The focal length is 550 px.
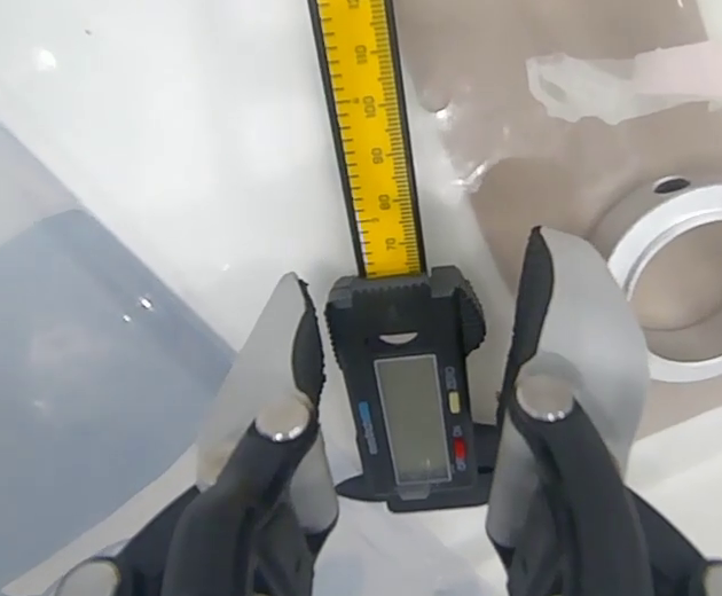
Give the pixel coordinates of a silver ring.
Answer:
(701, 362)

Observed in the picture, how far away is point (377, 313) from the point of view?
4.73 inches

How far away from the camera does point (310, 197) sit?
12.8 cm

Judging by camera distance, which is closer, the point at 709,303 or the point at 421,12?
the point at 421,12

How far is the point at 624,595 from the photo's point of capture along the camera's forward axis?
2.37 inches

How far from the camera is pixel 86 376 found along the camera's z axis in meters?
0.126

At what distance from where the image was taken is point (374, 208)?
0.386ft

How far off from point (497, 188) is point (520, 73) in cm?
2.5

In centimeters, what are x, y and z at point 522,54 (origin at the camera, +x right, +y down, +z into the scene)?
(3.3, -5.1, 11.0)

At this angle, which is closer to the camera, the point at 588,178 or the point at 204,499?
the point at 204,499

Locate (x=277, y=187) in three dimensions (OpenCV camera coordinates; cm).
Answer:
(-1.9, -2.5, 12.7)

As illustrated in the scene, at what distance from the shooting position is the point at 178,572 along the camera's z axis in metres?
0.069

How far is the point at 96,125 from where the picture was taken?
0.124 metres

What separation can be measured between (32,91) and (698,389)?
0.594ft

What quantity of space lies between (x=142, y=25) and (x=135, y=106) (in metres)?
0.016

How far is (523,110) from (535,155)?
10mm

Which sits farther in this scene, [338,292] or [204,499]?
[338,292]

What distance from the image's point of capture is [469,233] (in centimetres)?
12.9
